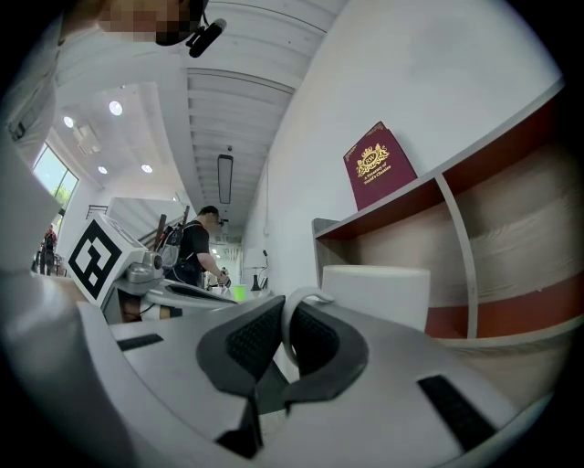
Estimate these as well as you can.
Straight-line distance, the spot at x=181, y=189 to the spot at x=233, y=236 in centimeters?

245.0

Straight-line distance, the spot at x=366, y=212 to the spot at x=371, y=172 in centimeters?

13.6

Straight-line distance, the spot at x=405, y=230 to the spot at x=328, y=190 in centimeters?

34.5

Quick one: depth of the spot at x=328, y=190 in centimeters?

54.8

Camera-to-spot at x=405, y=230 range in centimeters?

26.6

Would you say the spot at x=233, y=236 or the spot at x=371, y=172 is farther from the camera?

spot at x=233, y=236

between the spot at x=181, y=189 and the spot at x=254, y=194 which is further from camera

spot at x=181, y=189

